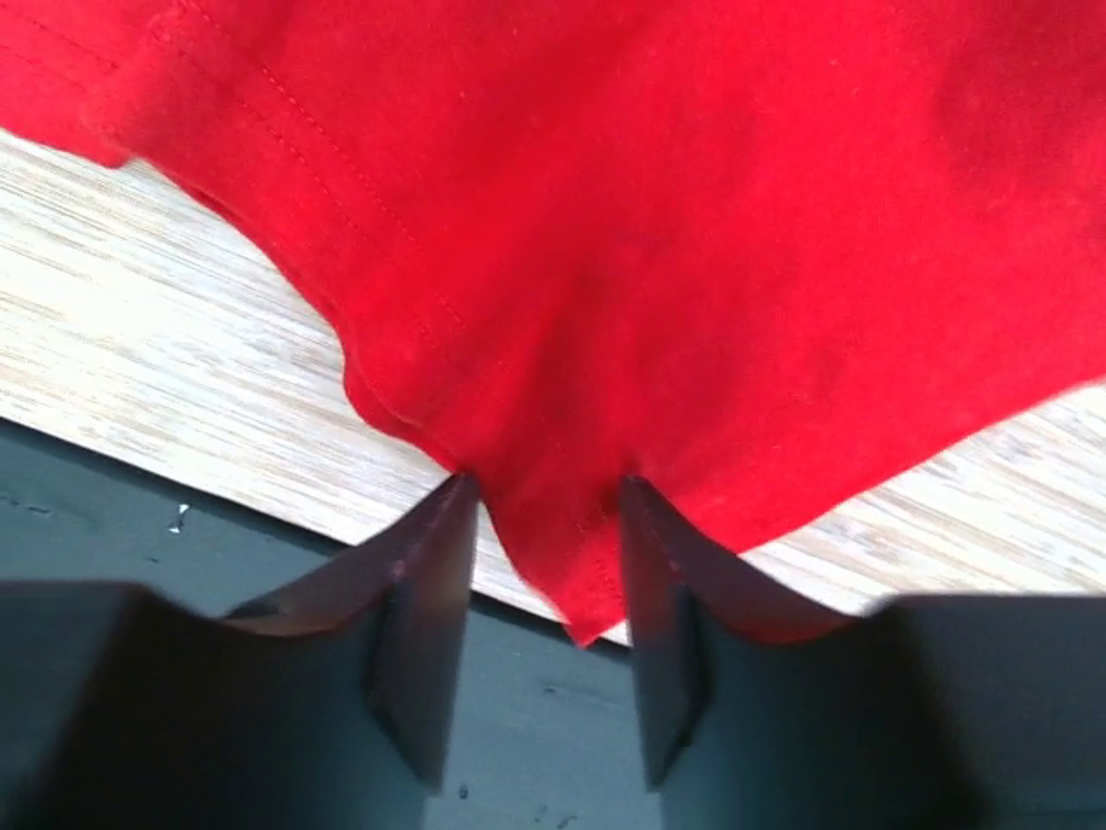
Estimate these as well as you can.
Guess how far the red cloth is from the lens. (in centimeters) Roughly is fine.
13 centimetres

